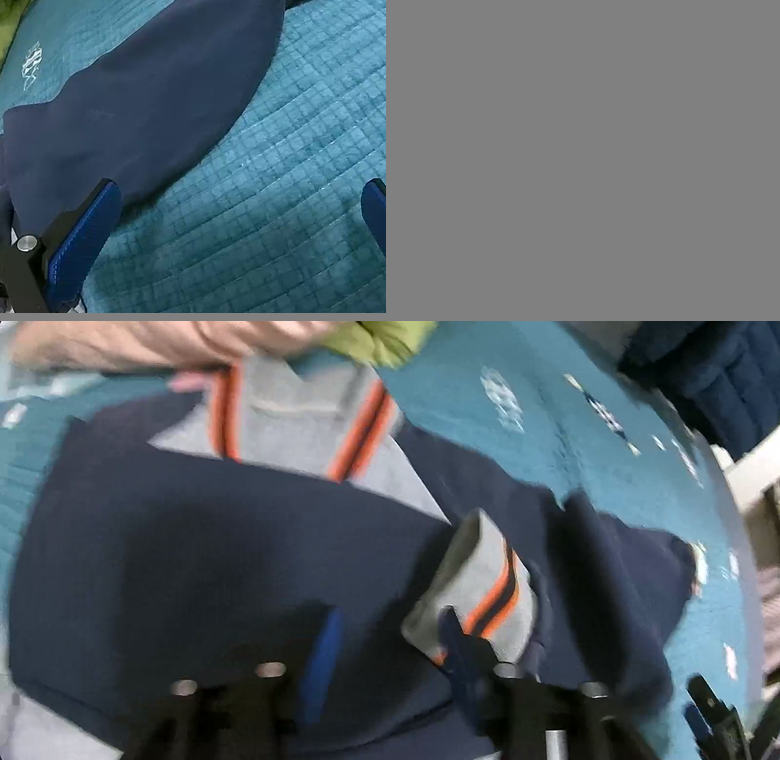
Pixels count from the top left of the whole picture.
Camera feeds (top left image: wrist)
The direct distance between the spot at pixel 206,218 and the sleeve at 163,55 works out to 12.5 cm.
Between the sleeve at 163,55 and the spot at pixel 306,208, the one lying at greater depth is the sleeve at 163,55.
The spot at pixel 94,89 appears at a camera distance of 23.1 cm.
Of the spot at pixel 220,225 and the spot at pixel 28,14, the shallower in depth is the spot at pixel 220,225.
The depth of the spot at pixel 206,218 is 16.8 cm.
The range from the camera to the spot at pixel 283,27 is 19.2 cm.
The spot at pixel 182,216 sits 17.5 cm from the camera.
